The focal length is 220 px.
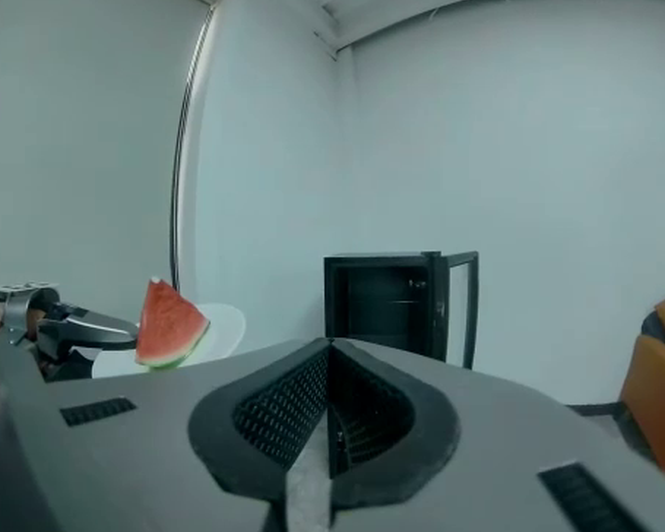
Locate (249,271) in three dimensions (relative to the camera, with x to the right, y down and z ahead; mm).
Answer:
(-361, 27, 927)

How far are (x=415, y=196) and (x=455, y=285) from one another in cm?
63.2

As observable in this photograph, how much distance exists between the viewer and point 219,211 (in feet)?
2.630

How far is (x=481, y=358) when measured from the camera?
1.080 meters

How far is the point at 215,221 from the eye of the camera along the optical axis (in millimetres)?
793

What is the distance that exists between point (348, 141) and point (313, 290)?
1.004 metres

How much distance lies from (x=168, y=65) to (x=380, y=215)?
1.381 metres

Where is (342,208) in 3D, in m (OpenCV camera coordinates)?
(0.067, -0.375, 1.398)

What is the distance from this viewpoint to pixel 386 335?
3.221ft

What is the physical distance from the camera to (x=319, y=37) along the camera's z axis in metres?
1.098

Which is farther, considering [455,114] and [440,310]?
[455,114]

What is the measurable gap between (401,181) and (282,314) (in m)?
0.986

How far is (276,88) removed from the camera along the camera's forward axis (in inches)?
36.42

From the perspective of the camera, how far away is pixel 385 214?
129.3 cm

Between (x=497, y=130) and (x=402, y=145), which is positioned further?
(x=402, y=145)

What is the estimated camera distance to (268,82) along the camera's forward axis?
879 mm

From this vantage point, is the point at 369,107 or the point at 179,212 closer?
the point at 179,212

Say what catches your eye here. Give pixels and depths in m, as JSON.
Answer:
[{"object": "wedge", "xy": [167, 323], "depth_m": 0.175}, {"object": "fridge", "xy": [392, 300], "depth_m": 0.956}]
